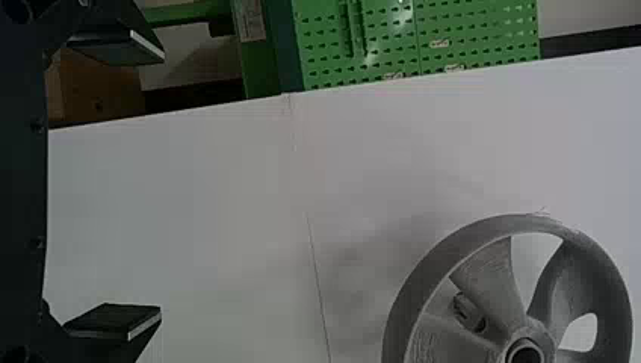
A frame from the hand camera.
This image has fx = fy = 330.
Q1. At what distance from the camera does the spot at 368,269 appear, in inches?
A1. 16.8 inches

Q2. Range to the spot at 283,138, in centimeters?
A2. 40.4 centimeters

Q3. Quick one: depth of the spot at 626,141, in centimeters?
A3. 43.0 centimeters

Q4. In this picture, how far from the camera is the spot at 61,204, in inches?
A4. 15.6 inches

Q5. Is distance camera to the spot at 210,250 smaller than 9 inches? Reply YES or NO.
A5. NO

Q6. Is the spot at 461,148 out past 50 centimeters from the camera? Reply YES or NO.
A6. NO

